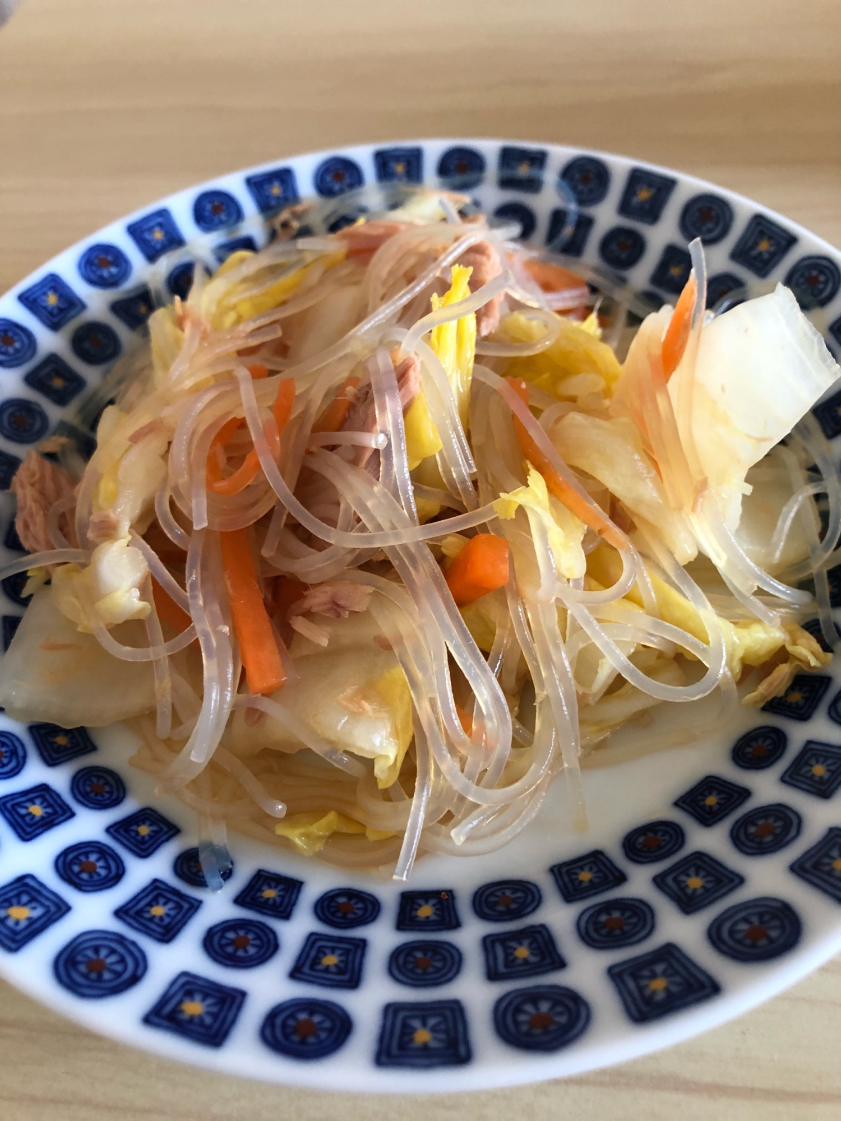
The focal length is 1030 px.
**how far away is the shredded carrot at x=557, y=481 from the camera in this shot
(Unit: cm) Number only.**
22.6

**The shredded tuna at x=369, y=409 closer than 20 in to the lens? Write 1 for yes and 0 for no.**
1

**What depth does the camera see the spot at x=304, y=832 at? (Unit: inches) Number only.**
8.4

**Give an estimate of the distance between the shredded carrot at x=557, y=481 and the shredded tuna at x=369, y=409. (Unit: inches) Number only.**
1.7

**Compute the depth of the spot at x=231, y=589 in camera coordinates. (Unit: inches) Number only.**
8.8

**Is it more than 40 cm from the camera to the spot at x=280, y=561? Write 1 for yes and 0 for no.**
0

